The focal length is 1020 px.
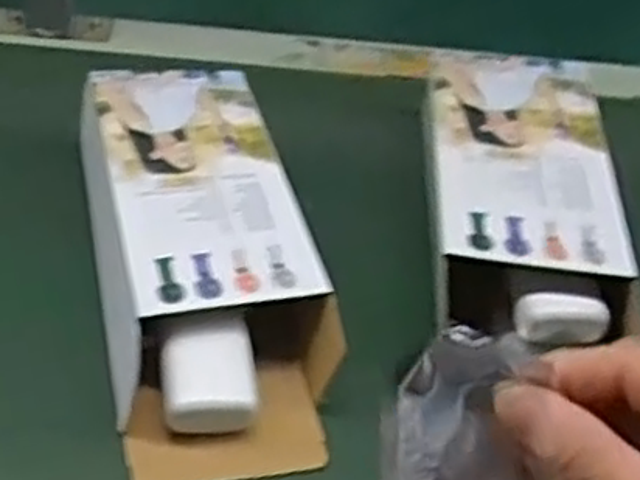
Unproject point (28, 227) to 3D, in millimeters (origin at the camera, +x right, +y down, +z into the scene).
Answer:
(-203, -8, 695)

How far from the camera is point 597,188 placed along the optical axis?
23.31 inches

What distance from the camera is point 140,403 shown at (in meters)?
0.499

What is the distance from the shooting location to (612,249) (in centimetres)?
56.0

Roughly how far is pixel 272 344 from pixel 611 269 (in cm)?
17.8

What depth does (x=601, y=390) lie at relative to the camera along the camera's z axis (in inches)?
14.39

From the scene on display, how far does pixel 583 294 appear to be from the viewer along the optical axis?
1.876 feet

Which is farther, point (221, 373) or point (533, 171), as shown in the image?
point (533, 171)

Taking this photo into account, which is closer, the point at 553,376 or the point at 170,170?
the point at 553,376

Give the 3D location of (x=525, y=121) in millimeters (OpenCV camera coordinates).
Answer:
(123, -72, 635)

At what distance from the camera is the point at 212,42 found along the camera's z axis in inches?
29.74

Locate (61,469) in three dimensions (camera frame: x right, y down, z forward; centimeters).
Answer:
(-17.0, 15.2, 66.3)

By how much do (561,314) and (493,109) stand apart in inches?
5.88

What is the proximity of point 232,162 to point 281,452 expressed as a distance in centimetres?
16.6

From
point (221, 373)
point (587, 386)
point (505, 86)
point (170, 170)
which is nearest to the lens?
point (587, 386)

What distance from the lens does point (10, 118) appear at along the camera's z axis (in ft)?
2.311

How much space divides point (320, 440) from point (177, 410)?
7.3cm

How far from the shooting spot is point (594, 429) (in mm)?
356

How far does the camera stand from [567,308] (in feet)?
1.823

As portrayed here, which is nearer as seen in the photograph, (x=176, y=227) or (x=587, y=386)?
(x=587, y=386)

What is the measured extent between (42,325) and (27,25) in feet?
0.721

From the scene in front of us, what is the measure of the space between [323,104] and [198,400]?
0.953 feet

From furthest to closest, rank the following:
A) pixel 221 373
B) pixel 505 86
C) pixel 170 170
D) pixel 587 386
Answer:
pixel 505 86 > pixel 170 170 > pixel 221 373 > pixel 587 386
